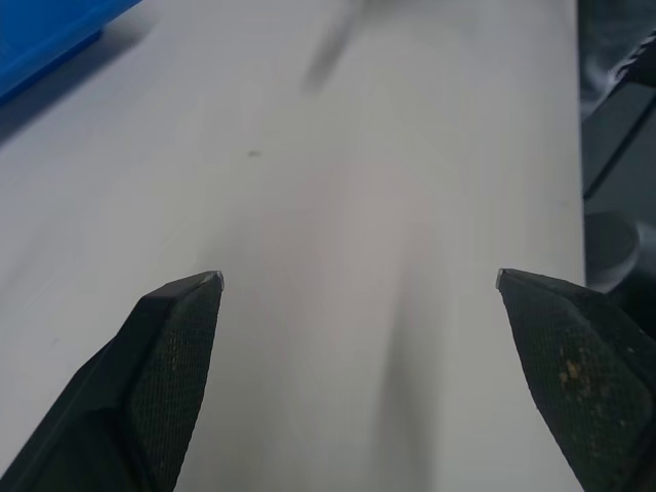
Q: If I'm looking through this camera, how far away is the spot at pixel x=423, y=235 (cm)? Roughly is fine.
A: 19 cm.
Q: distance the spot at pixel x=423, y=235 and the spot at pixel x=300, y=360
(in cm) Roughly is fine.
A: 8 cm.
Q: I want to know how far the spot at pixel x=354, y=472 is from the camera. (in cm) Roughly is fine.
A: 13 cm.
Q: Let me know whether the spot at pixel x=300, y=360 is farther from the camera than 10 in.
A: No.
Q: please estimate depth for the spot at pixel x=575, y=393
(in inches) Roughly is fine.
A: 3 in.
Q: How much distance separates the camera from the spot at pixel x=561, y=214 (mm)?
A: 210 mm.
